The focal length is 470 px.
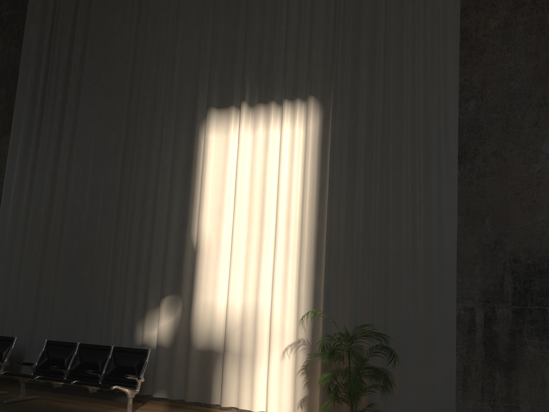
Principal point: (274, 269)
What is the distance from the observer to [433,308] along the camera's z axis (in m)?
5.68

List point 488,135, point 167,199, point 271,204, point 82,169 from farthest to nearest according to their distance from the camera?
point 82,169 → point 167,199 → point 271,204 → point 488,135

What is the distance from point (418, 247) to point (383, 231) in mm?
484

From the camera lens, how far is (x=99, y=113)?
7952mm

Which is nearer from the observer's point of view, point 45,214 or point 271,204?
point 271,204

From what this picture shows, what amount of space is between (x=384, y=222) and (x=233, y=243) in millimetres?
2108

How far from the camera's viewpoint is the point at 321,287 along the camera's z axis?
6210 mm

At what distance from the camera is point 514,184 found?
5.69m

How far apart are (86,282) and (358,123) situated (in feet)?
16.1

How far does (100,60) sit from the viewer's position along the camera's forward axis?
8121 mm

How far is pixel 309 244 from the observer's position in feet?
20.8

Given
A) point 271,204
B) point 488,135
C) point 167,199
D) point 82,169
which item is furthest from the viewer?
point 82,169

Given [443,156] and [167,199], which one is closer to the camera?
[443,156]

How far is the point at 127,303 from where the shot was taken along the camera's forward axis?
729cm

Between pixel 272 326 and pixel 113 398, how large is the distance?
2.21 m

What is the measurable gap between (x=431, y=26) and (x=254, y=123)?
2.67 m

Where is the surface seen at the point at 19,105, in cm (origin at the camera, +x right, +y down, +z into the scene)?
(-471, -302, 870)

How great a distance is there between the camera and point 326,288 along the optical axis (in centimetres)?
611

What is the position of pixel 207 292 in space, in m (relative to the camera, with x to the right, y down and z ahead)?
(-0.98, 0.32, 6.83)

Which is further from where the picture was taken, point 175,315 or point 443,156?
point 175,315

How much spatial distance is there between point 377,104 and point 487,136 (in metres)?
1.44

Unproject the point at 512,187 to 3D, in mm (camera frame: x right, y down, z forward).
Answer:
(2874, -994, 5696)

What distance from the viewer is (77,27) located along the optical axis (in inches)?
333
